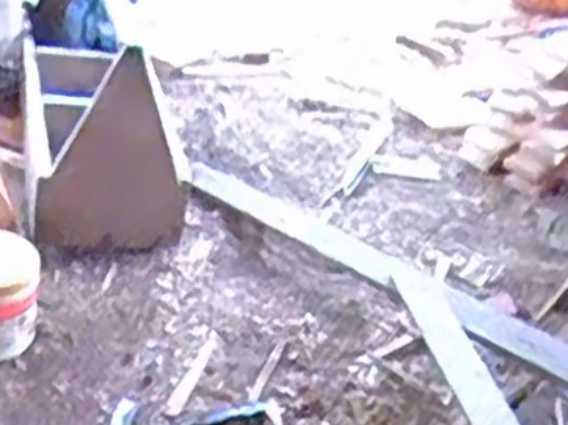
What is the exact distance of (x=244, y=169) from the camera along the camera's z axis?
1.287 metres

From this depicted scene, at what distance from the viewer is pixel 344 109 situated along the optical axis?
4.852ft

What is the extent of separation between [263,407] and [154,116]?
328 mm

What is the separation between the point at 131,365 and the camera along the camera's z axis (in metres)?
0.947

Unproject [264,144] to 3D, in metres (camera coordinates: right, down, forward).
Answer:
(-0.028, -0.096, 1.354)

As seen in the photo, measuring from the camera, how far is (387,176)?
1.318m

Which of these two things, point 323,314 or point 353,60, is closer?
point 323,314

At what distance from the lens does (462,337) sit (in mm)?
937

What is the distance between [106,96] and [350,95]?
0.628 m

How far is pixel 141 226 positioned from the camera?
3.542ft

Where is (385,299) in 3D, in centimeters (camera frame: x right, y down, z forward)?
(11.2, 9.7, 105.9)

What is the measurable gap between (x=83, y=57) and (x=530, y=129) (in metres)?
0.600

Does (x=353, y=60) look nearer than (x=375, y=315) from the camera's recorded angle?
No

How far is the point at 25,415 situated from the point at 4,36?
682 millimetres

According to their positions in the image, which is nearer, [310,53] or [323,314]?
[323,314]

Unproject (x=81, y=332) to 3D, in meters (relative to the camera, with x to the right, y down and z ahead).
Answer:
(-0.208, 0.123, 0.979)

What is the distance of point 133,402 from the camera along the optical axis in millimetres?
897

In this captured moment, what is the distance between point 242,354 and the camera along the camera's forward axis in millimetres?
975

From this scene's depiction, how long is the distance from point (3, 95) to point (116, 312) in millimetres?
485

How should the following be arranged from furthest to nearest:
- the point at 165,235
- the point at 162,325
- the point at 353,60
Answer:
the point at 353,60, the point at 165,235, the point at 162,325

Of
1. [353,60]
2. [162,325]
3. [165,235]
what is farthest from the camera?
[353,60]

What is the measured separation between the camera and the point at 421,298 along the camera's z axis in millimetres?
982

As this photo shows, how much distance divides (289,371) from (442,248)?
0.306 meters
